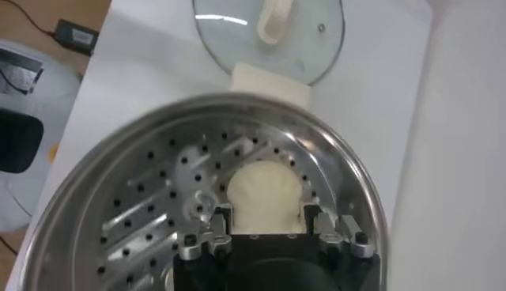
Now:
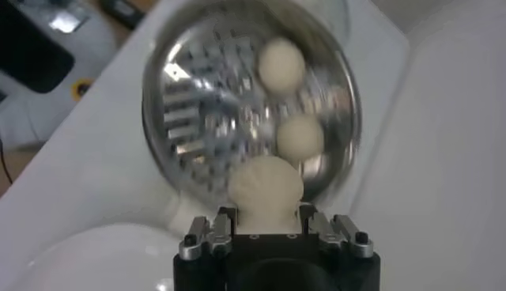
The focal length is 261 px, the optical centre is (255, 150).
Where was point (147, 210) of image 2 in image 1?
out of view
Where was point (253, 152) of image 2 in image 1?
hidden
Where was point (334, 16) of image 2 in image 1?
[323, 12]
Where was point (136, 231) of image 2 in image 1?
out of view
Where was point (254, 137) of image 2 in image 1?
hidden
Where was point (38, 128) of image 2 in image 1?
[27, 206]
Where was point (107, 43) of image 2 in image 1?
[71, 92]
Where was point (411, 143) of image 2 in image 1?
[453, 169]
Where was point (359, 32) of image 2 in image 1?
[360, 23]
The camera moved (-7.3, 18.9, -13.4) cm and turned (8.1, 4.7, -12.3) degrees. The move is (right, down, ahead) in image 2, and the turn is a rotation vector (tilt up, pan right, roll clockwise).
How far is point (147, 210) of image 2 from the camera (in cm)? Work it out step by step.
Same point in image 1: out of view, so can't triangulate
Depth ≈ 45.7 cm
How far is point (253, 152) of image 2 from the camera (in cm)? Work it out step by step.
Same point in image 1: hidden, so can't triangulate
Depth ≈ 42.6 cm
